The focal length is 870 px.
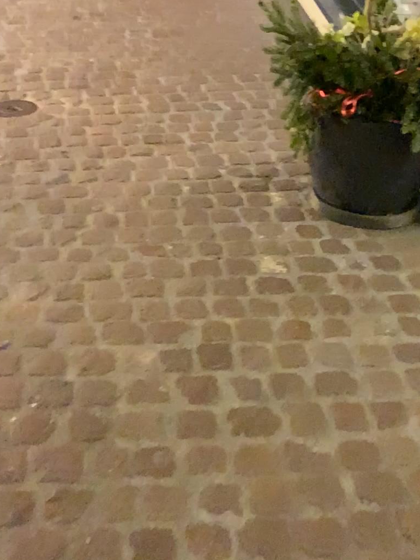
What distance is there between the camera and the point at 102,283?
238 centimetres

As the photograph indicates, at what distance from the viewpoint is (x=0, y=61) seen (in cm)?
409

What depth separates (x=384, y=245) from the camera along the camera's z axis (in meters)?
2.63

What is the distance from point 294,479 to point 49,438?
517 millimetres

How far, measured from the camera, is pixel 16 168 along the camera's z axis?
3055mm

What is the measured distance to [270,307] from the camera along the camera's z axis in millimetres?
2300

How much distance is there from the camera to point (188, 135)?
3.37 metres

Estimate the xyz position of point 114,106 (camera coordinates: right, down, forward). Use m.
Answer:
(-0.39, -0.72, 3.61)

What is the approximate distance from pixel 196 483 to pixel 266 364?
0.44 meters

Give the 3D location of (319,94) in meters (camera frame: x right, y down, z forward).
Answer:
(0.32, -0.55, 2.56)

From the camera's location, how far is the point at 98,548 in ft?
5.15

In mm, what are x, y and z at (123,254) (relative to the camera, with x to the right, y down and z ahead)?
(-253, -75, 2531)

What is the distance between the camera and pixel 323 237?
266cm

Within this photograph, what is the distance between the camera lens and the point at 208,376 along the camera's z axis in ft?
6.64
